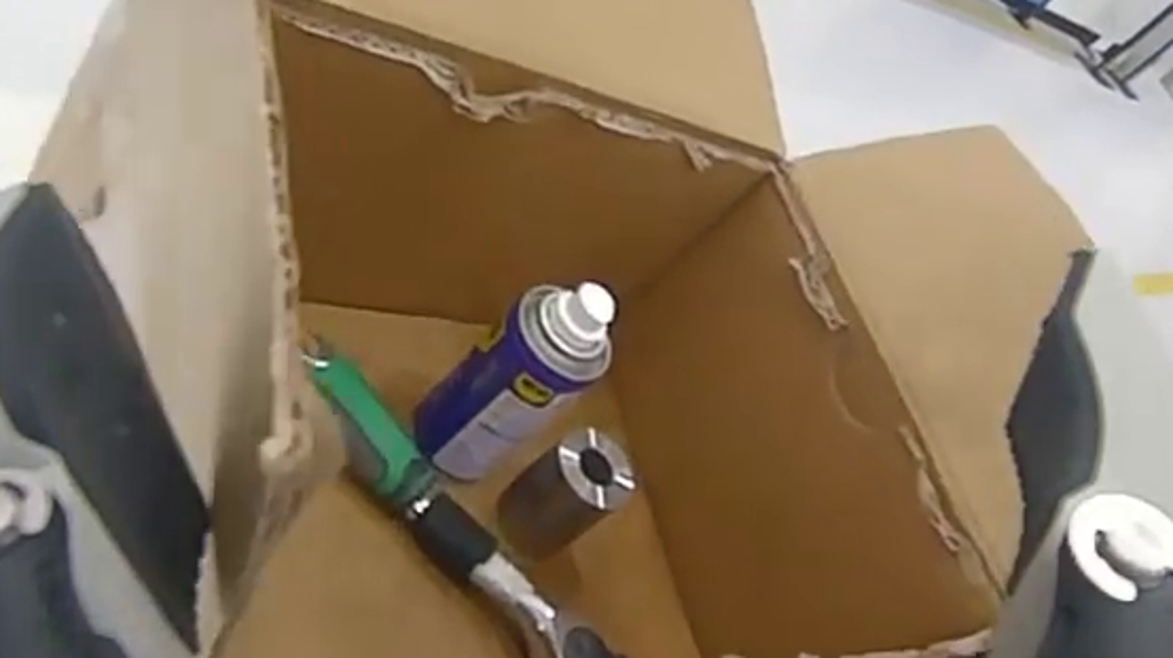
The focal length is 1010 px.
The true width of the can at (547,348) is 4.3 centimeters.
Relative to the camera, the cylinder at (585,479) sits at a depth of 43.3 centimeters.
Along the camera's viewing axis, the can at (547,348) is 39.5 centimeters out.
